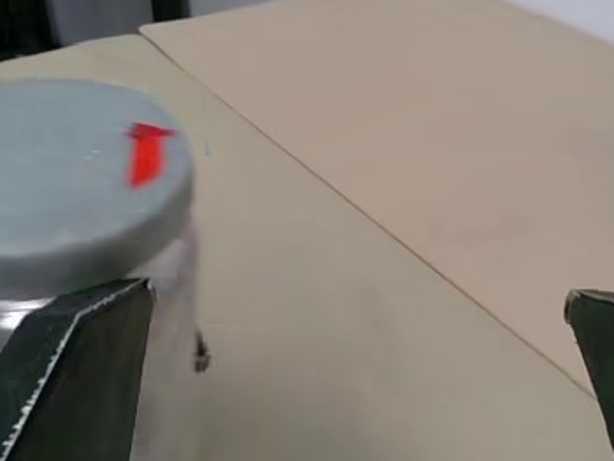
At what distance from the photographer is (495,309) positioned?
34.7cm

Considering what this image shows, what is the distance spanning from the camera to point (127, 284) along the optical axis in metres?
0.10

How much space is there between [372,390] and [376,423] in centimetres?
2.0

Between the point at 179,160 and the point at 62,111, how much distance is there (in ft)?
0.10

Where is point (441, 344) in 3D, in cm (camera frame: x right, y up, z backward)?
(6.3, -5.4, -32.6)

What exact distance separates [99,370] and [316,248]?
310 mm

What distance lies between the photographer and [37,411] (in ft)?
0.20

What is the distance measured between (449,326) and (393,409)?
6.7 cm

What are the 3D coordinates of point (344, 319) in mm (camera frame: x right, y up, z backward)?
(18, -44, -336)

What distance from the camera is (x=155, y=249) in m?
0.11

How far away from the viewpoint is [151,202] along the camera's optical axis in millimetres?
108

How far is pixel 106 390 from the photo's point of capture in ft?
0.26

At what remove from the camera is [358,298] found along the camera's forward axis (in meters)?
0.35

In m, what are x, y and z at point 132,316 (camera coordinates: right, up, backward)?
(-0.023, -0.012, -0.093)

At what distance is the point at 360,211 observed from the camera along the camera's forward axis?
0.42m

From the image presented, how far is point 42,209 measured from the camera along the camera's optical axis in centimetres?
10.3

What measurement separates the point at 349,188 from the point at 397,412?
18.3 cm
